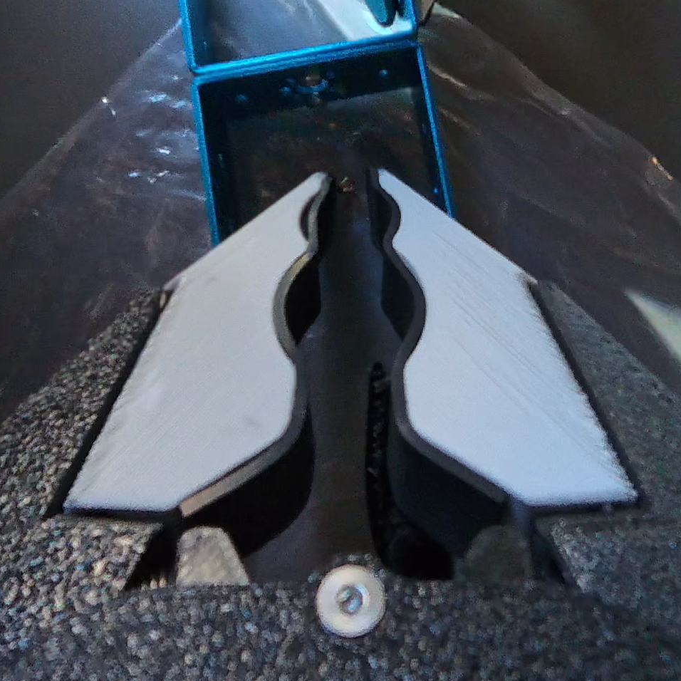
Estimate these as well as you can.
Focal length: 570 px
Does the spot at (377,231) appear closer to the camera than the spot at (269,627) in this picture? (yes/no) no
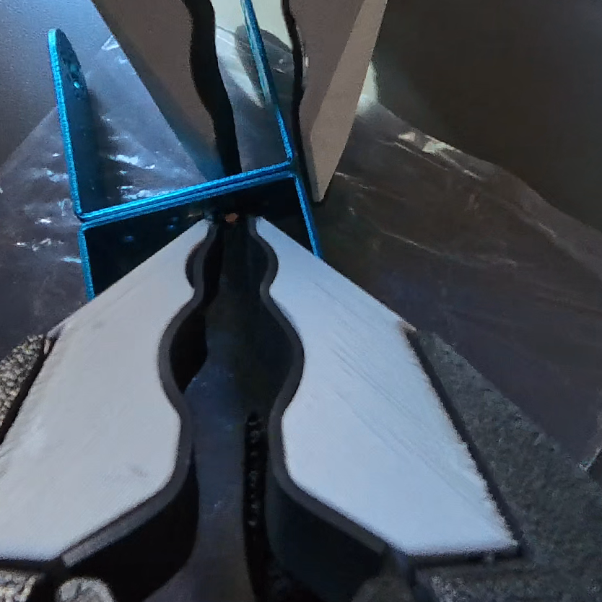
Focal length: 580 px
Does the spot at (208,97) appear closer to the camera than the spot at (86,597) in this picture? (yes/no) no
